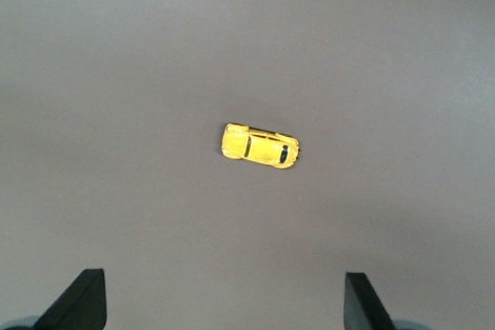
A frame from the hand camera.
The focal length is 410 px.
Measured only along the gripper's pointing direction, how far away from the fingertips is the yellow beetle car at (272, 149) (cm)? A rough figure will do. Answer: That'd be 39 centimetres.
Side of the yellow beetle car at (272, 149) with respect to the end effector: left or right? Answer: For the yellow beetle car at (272, 149), it's right.
